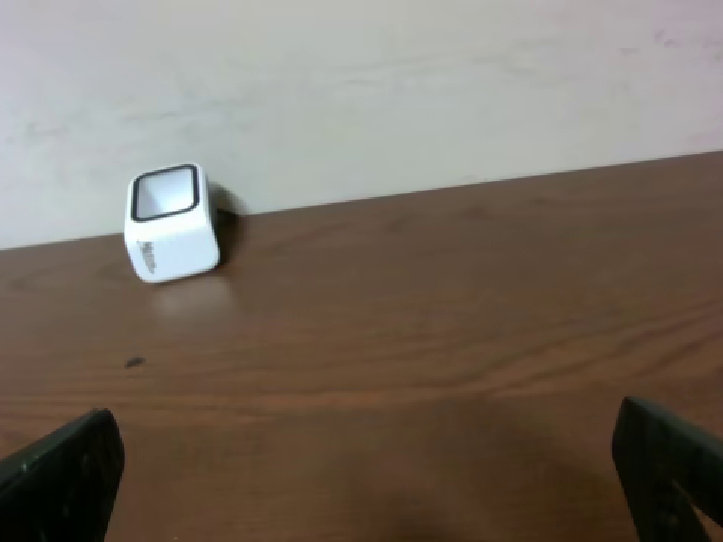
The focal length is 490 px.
The 3D distance between point (89, 459) and point (261, 252) comes to 45.6 centimetres.
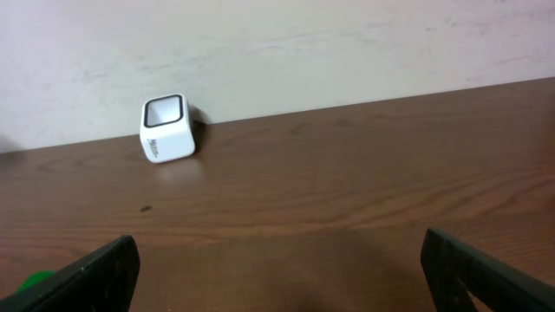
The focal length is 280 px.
The 3D distance between point (375, 239) and point (171, 283) comes to 21.8 centimetres.
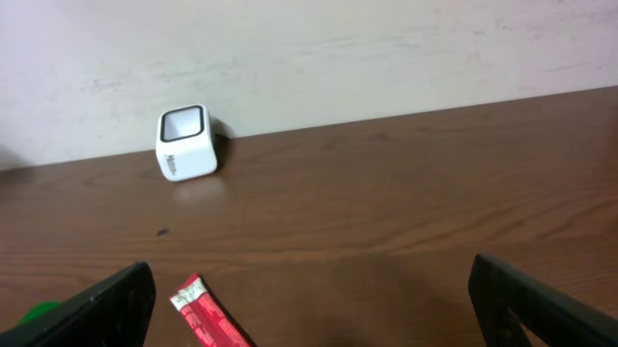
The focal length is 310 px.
The 3D distance between point (381, 46) and point (72, 210) comes to 57.0 centimetres.
